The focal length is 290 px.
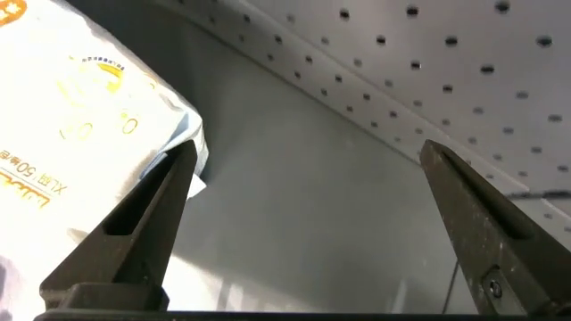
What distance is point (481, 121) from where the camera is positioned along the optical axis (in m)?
0.20

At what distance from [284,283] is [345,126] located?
136mm

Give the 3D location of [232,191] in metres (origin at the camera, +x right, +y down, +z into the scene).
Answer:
(-0.038, 0.022, 0.213)

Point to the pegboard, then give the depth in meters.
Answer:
[428,61], 0.176 meters

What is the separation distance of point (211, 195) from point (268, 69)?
0.11 m

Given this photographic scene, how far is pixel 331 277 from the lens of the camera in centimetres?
22.4

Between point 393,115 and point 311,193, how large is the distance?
87mm

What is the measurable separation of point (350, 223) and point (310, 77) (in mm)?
120

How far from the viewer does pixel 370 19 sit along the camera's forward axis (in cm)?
16.7

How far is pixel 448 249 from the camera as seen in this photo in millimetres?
266

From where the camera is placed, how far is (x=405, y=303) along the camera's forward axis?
240mm

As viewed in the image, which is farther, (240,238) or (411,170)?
(411,170)

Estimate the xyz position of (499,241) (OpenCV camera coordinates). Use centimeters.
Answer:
(5.9, 2.2, 8.0)

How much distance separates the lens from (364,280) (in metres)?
0.23

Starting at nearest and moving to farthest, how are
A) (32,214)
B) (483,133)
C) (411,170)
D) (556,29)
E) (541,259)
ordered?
(541,259) → (556,29) → (32,214) → (483,133) → (411,170)

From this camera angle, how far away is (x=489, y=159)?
222 mm

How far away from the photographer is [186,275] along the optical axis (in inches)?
7.61

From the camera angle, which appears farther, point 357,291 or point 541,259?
point 357,291
